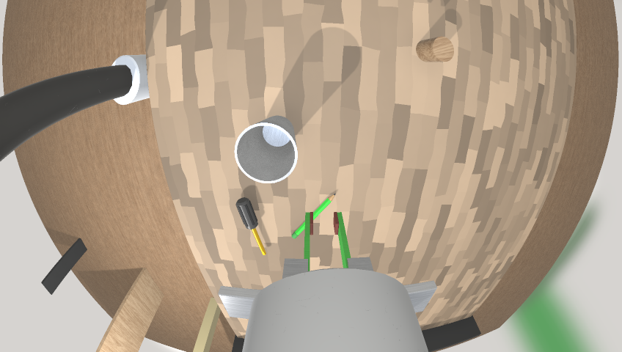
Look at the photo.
| the pencil at (315, 215) depth (from camera) | 15.4 inches |
| Distance (the cup at (267, 150), the pencil at (315, 215)) | 5.7 inches |
| the screwdriver at (249, 219) distance to camera | 14.9 inches |
| lens-to-spot at pixel (282, 191) distance | 15.0 inches |
| the cylinder at (435, 49) camera range | 9.0 inches |
| real distance the cylinder at (435, 49) to the screwdriver at (249, 219) | 15.4 inches |
